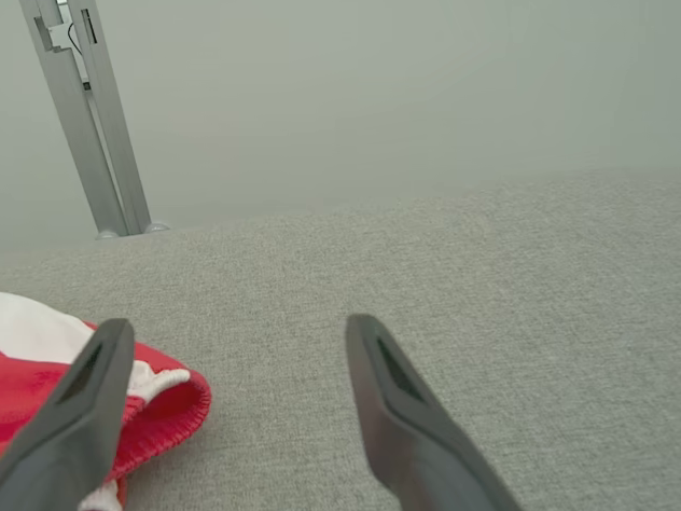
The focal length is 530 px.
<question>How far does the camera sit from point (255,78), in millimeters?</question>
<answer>It's roughly 610 millimeters from the lens.</answer>
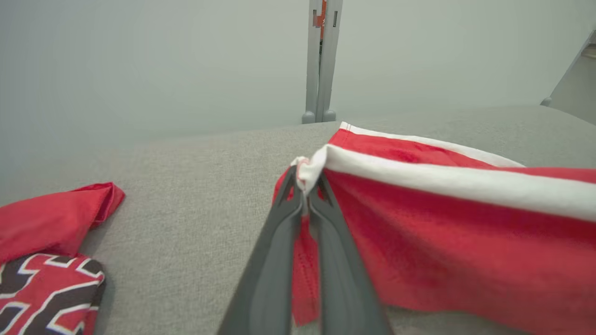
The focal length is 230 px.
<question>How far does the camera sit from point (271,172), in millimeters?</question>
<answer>It's roughly 274 millimeters from the lens.</answer>
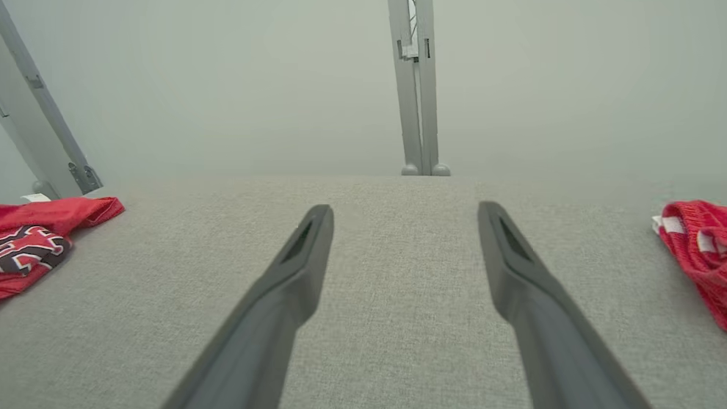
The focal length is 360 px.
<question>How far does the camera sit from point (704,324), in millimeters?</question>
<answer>It's roughly 238 millimeters from the lens.</answer>
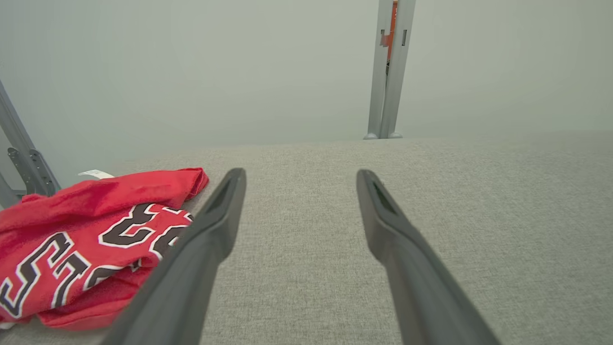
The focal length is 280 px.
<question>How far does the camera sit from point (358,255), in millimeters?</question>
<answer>It's roughly 247 millimeters from the lens.</answer>
